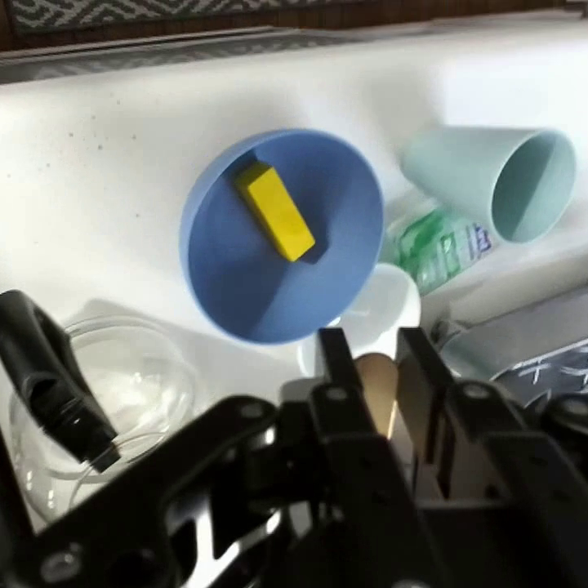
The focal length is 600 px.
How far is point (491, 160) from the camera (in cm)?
43.0
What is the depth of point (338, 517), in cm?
8.7
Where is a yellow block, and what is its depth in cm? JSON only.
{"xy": [258, 182], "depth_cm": 46.6}
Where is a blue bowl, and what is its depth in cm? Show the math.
Location: (269, 296)
Endpoints: (281, 131), (281, 342)
Apparent size = 342 − 131 = 211 px
Physical size ≈ 16.4 cm
Depth = focal length × physical size ÷ apparent size = 600 × 16.4 ÷ 211 = 46.6 cm
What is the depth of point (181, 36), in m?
1.237
